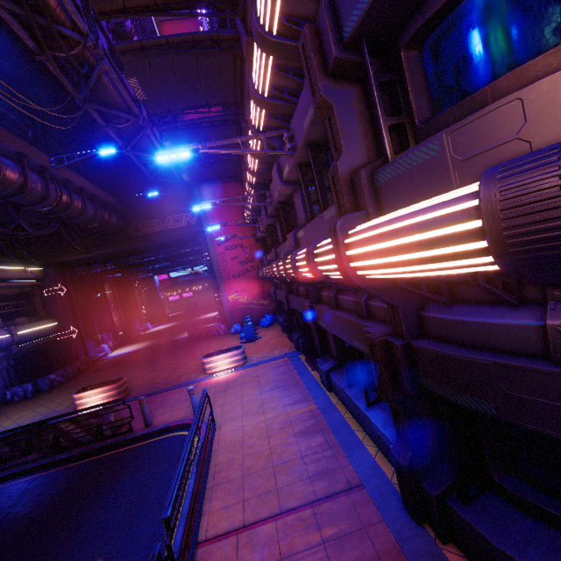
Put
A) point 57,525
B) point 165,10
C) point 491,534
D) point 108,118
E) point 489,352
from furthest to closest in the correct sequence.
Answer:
1. point 108,118
2. point 165,10
3. point 57,525
4. point 491,534
5. point 489,352

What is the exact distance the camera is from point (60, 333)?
23.8 metres

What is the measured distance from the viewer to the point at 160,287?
58.9 meters

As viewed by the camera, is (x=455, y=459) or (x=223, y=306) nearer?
(x=455, y=459)

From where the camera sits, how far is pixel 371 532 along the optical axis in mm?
4453

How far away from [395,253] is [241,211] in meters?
22.0

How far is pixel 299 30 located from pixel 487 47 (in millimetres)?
3405

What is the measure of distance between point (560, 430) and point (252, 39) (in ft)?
37.6

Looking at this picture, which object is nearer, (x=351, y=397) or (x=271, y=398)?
(x=351, y=397)

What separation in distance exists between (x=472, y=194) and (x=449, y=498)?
427 centimetres

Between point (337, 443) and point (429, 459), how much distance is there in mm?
2773

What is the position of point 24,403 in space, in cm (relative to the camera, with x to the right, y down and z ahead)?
(-1555, 747, 1702)

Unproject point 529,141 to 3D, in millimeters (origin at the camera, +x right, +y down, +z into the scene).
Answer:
(2014, -1122, 2266)

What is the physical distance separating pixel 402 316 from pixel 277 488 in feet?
15.0

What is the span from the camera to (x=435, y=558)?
12.7 feet

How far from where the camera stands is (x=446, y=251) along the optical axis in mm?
2391

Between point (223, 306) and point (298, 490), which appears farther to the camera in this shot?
point (223, 306)

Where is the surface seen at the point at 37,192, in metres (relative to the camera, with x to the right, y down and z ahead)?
(-12.12, -4.39, 13.98)

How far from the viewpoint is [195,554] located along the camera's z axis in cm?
479

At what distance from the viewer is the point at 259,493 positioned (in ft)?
19.0

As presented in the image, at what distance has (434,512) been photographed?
4051 millimetres

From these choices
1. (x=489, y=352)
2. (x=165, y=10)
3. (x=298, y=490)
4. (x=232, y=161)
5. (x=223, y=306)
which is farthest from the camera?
(x=223, y=306)

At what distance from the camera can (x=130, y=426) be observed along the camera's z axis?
9.87 meters
